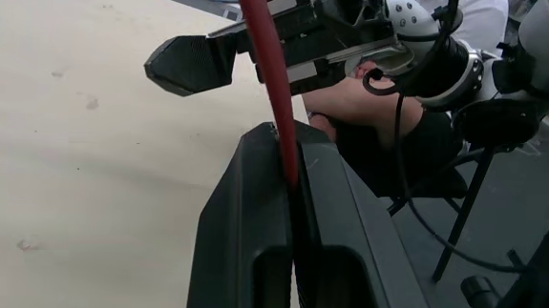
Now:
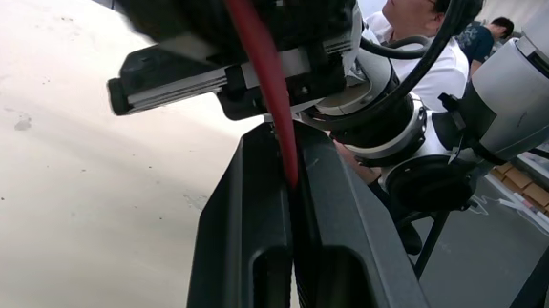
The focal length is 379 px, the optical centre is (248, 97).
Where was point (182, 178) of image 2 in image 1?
[230, 138]
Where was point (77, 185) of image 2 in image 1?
[145, 150]
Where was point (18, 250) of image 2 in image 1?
[110, 202]
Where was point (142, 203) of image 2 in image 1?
[199, 161]
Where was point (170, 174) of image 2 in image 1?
[219, 136]
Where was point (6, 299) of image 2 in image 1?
[110, 236]
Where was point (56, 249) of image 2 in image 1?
[138, 200]
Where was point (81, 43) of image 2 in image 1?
[124, 27]
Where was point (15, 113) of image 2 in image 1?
[84, 96]
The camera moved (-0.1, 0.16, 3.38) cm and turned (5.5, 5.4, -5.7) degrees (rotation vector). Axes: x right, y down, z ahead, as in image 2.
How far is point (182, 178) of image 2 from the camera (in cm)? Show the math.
Match in image 1: (230, 138)
Lens distortion: small
Without the rotation = (230, 138) rotated by (-5.5, -5.4, 5.7) degrees = (187, 172)
Disparity in y = 172 - 178 = -6 px, too small to triangulate
Estimated depth ≈ 29.7 cm
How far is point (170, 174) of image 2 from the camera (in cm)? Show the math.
Match in image 1: (219, 136)
Lens distortion: small
Without the rotation = (219, 136) rotated by (-5.5, -5.4, 5.7) degrees = (176, 169)
Disparity in x = 176 - 170 = 6 px, too small to triangulate
Estimated depth ≈ 29.5 cm
